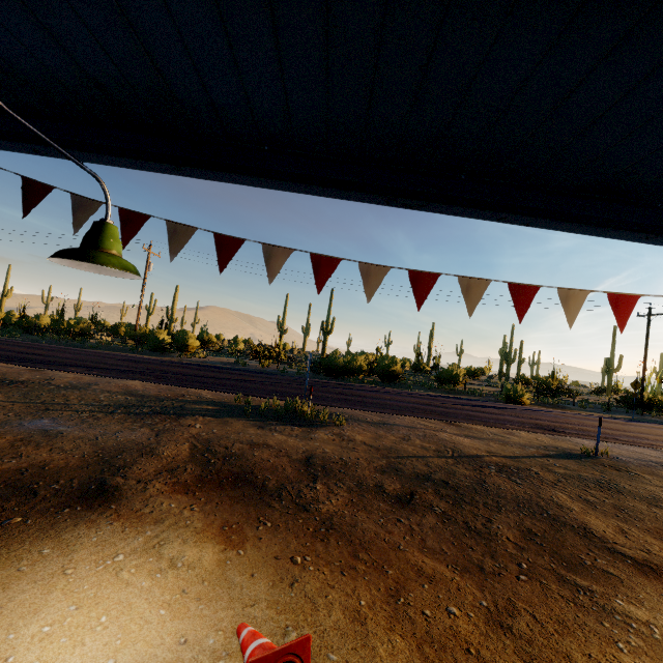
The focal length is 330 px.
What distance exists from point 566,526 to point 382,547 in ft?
10.5

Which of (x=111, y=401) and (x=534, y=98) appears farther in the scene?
(x=111, y=401)

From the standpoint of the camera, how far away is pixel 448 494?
18.6ft

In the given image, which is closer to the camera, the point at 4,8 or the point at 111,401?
the point at 4,8

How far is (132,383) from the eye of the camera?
11109 millimetres

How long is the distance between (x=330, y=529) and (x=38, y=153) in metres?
5.48

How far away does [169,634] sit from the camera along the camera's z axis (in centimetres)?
254

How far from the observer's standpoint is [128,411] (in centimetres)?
796

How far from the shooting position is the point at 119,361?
16.5 m

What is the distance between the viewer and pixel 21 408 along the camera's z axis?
283 inches

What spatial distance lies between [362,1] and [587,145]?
212cm

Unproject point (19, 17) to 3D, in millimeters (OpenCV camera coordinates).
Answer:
(-2125, -2140, 2256)

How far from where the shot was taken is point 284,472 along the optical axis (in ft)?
18.5

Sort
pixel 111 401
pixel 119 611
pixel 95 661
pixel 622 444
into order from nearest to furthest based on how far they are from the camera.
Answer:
pixel 95 661, pixel 119 611, pixel 111 401, pixel 622 444

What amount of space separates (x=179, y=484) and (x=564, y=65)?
5927 mm

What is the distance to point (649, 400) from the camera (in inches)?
1078

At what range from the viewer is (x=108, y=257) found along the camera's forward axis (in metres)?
2.02

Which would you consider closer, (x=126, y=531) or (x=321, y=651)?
(x=321, y=651)

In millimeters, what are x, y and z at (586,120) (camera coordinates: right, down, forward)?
(1881, -1553, 2441)

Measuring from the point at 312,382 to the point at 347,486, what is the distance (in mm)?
12358

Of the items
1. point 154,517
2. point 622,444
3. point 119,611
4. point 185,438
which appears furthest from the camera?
point 622,444

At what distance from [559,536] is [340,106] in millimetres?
6154

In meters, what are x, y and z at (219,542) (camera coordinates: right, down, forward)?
(-1.23, 2.31, 3.63)
